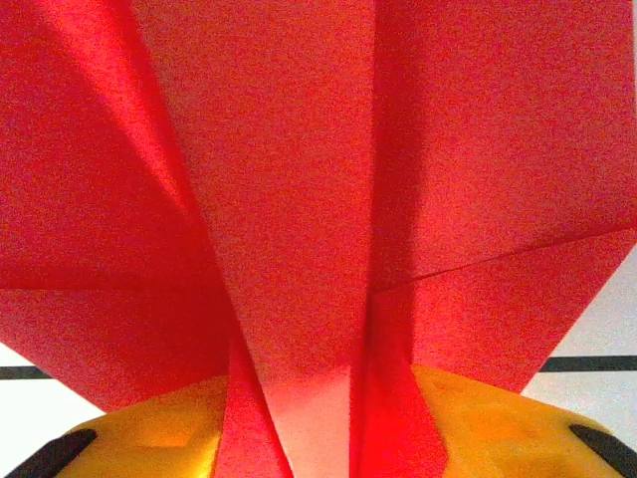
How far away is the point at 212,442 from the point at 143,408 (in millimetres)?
18

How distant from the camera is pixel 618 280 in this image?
0.082m

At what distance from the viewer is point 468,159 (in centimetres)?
7.8

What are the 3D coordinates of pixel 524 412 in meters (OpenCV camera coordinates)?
(0.036, 0.029, 0.068)

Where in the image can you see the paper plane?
(298,198)

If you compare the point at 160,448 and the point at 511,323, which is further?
the point at 511,323

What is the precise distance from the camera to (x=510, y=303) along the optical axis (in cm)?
8.5

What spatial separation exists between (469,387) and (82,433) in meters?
0.069

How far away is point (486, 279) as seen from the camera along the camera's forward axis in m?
0.085

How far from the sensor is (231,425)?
7.3cm

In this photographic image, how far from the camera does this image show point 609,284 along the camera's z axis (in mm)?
83

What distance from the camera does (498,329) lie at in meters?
0.085

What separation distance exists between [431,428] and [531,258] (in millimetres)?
43

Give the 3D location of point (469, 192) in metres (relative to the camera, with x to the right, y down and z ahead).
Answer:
(0.031, -0.010, 0.081)

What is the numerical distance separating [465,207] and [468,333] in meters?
0.027

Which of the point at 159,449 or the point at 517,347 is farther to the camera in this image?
the point at 517,347

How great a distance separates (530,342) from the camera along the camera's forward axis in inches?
3.41
